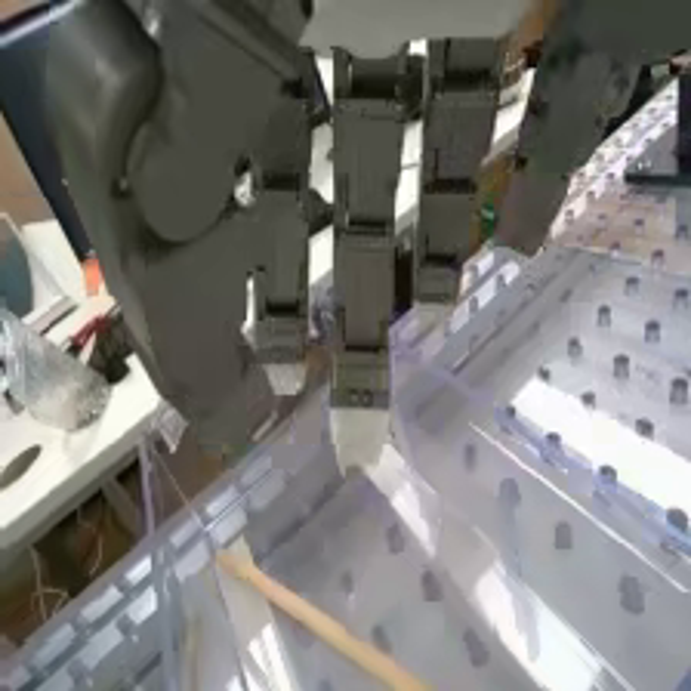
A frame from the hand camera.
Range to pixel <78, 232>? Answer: Somewhere near 77.5 cm.
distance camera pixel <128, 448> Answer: About 48.8 cm.
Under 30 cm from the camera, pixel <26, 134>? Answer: No.
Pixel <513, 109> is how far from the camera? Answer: Roughly 78.4 cm.
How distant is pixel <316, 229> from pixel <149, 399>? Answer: Roughly 32.9 cm in a straight line.
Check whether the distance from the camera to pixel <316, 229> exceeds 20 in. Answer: Yes.
